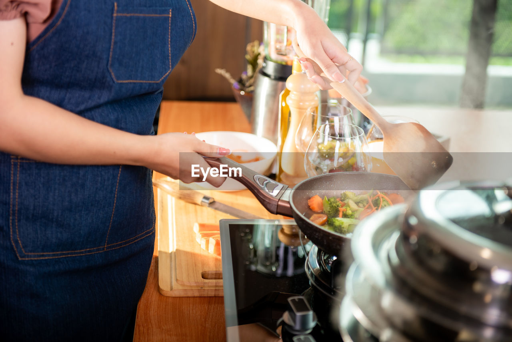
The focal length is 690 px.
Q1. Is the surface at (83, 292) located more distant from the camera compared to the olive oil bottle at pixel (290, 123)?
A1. no

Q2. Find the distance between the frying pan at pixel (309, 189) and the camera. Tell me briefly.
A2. Depth: 1167 millimeters.

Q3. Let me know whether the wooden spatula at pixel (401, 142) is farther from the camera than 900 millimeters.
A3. yes

